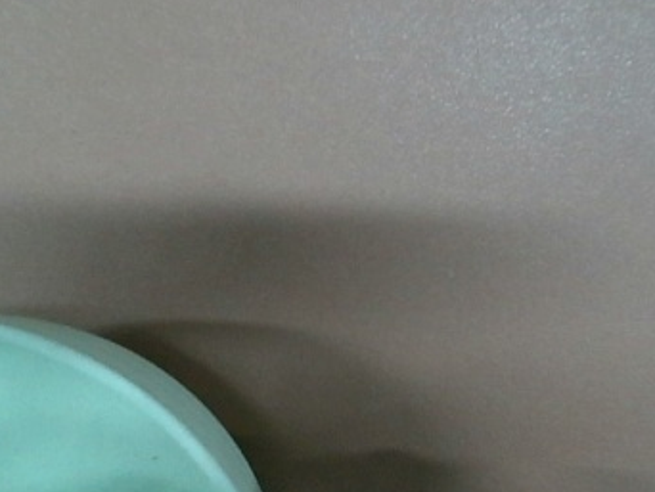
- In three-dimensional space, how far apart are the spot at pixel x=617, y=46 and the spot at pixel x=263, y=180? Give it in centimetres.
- 9.1 centimetres
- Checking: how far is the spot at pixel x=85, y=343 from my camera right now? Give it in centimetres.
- 16.4 centimetres
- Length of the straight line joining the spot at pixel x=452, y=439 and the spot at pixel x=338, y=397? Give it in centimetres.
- 3.1 centimetres
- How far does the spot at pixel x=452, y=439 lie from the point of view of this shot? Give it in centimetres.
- 18.7 centimetres
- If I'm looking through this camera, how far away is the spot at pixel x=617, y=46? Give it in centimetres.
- 17.2 centimetres
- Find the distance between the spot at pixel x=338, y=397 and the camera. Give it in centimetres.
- 18.9 centimetres
